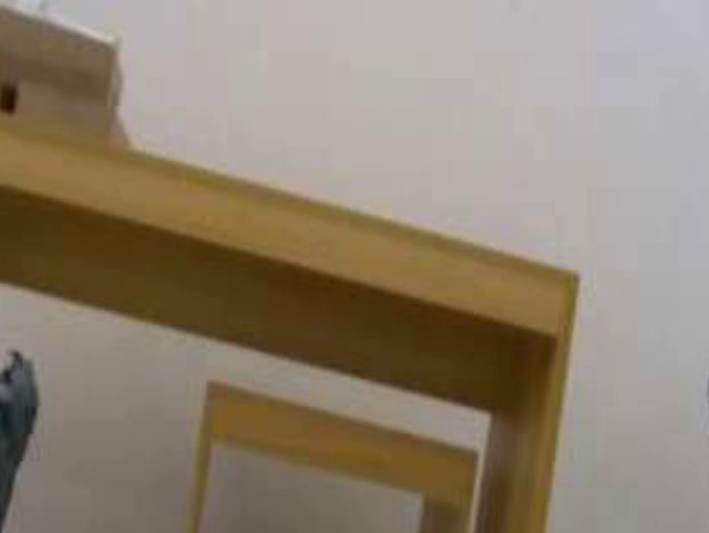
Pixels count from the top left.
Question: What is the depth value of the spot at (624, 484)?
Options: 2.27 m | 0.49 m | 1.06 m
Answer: 2.27 m

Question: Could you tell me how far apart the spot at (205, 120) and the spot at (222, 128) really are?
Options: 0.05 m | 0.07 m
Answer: 0.05 m

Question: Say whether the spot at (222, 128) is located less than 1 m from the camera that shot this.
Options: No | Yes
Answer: No

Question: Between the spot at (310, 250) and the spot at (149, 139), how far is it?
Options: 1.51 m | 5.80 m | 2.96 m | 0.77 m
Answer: 0.77 m

